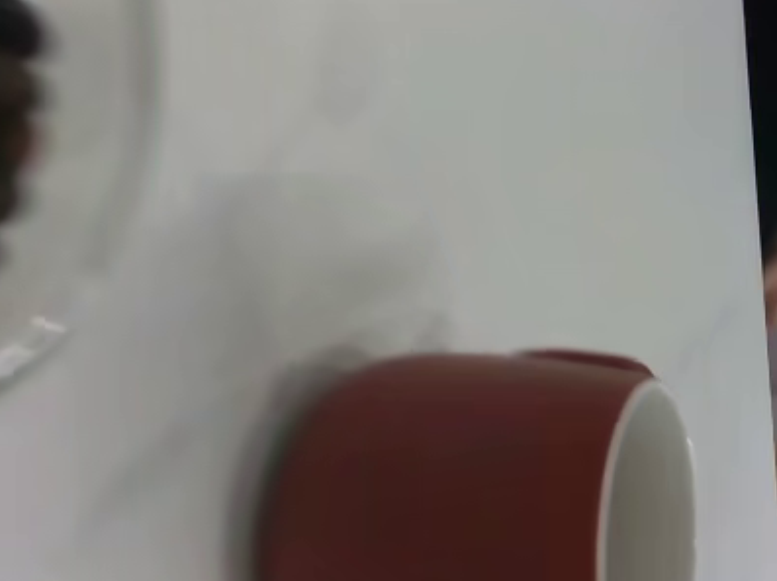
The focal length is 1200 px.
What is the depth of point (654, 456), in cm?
31.9
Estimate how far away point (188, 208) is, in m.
0.270
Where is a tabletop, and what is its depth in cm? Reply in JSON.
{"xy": [431, 53], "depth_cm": 37.7}
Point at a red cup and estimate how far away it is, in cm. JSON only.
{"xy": [468, 548], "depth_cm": 26.0}
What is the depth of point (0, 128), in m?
0.136
